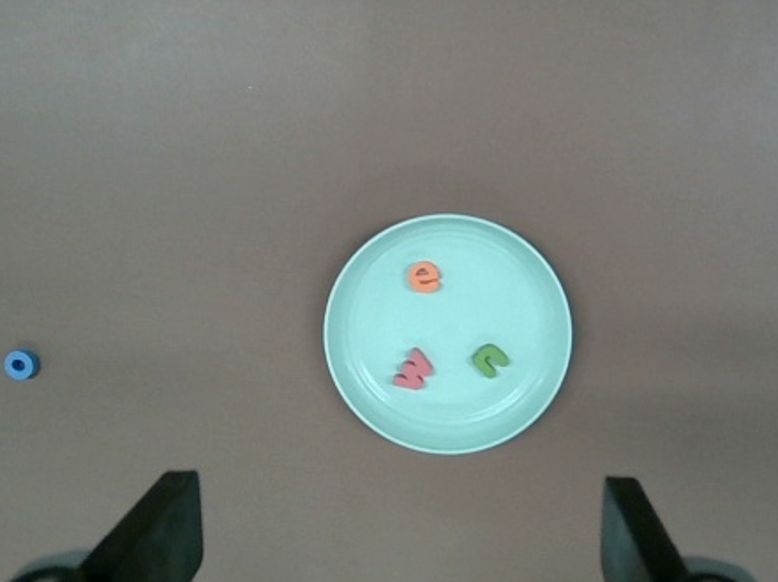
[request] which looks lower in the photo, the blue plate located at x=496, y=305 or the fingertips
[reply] The fingertips.
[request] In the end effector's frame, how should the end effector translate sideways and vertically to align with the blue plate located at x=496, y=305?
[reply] 5.1 centimetres right and 3.8 centimetres down.
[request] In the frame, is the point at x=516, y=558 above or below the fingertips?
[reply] Below.
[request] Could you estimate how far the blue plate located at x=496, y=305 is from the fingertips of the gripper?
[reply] 40.1 centimetres.
